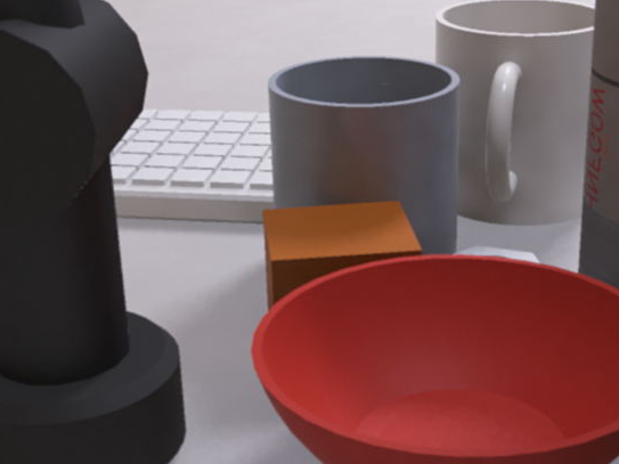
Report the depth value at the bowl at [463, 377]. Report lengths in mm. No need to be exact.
388 millimeters
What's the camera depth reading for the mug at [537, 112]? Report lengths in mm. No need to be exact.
506 millimeters
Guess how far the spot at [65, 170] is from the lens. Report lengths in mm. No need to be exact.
301 millimeters
